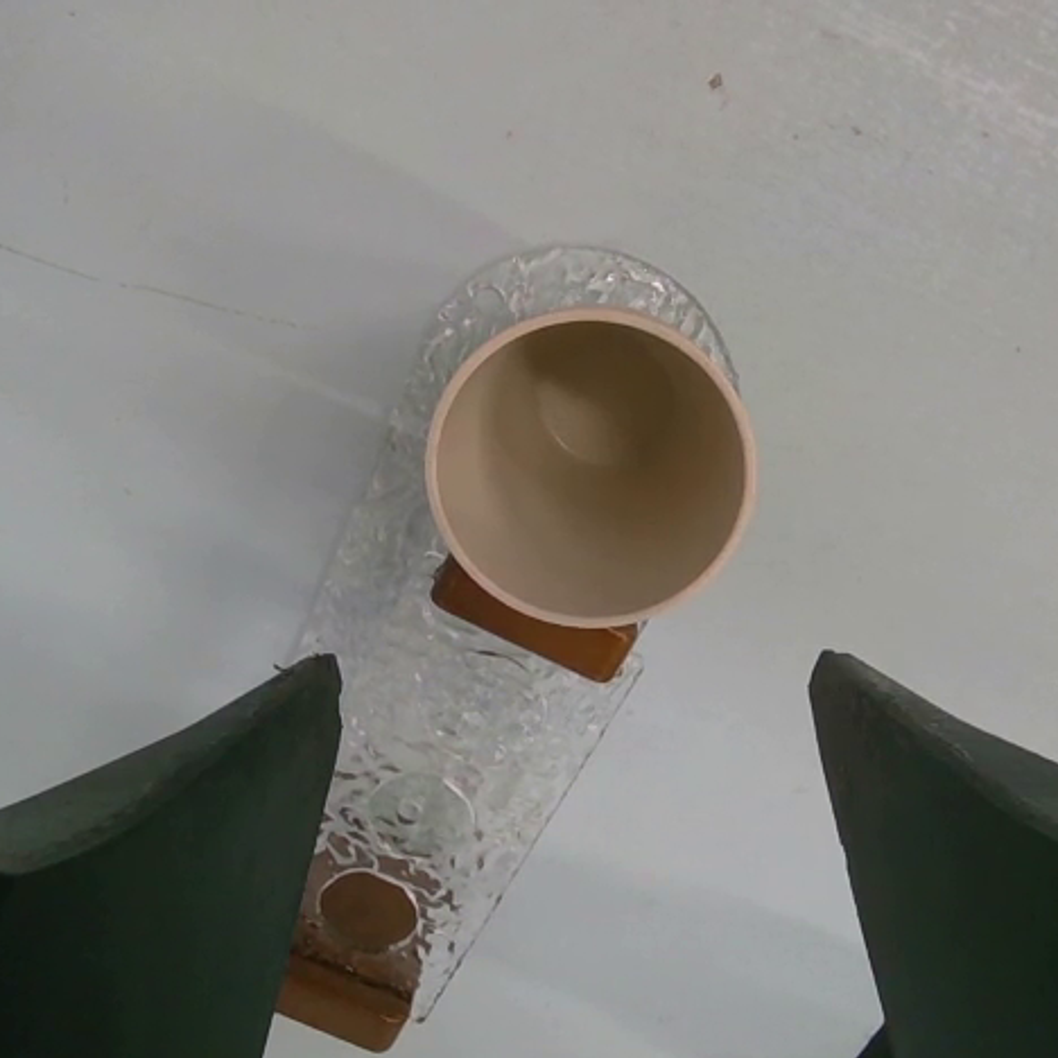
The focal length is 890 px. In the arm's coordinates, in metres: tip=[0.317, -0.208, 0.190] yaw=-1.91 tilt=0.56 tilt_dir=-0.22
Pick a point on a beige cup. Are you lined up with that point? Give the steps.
Beige cup: at (591, 441)
Spot straight below the gripper: (617, 445)
Offset right in the image ≈ -0.010 m
Offset up in the image ≈ 0.001 m
Image right, in the arm's axes = (cos(yaw), sin(yaw)) = (cos(-1.91), sin(-1.91)) = (-0.333, -0.943)
Image up, in the arm's axes = (-sin(yaw), cos(yaw)) = (0.943, -0.333)
Move = offset right × image right + offset up × image up = -0.010 × (-0.333, -0.943) + 0.001 × (0.943, -0.333) = (0.004, 0.009) m
New position = tip + move = (0.317, -0.208) + (0.004, 0.009) = (0.321, -0.199) m
Length of the move = √(0.004² + 0.009²) = 0.010 m
Lined up (within 0.02 m)? 0.010 < 0.02, so yes
